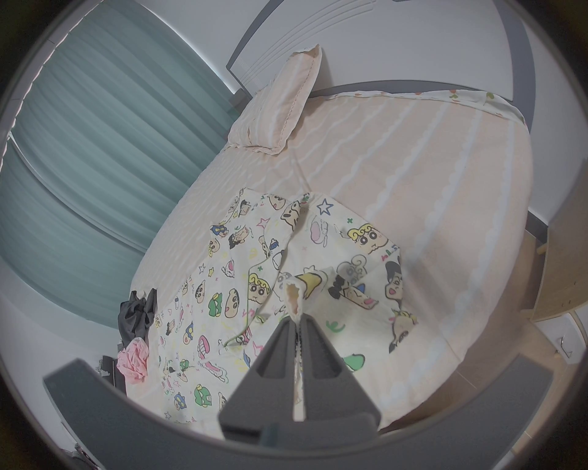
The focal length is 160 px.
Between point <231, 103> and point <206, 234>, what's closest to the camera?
point <206, 234>
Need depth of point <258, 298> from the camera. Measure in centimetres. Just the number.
22.0
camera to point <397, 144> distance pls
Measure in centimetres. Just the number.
23.6
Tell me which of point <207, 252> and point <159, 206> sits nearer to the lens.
point <207, 252>
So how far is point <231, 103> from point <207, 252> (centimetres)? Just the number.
152.4
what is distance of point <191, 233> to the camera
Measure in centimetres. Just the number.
53.3
